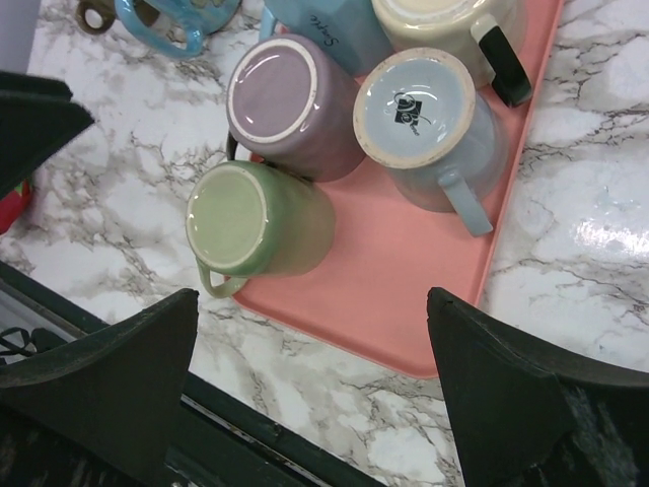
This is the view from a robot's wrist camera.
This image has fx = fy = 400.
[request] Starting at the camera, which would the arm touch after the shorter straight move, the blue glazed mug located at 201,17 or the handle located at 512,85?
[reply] the handle
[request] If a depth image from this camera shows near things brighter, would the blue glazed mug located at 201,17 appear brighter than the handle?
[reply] no
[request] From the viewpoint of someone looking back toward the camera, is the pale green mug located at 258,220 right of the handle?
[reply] yes
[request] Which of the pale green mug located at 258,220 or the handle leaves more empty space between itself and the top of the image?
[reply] the pale green mug
